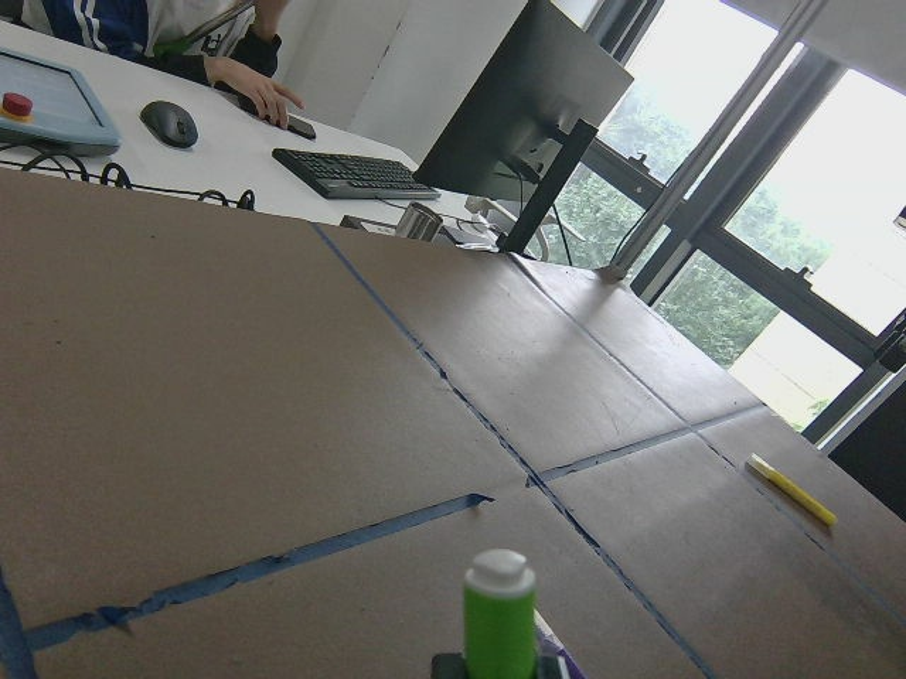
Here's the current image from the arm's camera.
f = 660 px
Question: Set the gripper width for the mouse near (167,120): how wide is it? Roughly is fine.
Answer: Looks like 3 in.

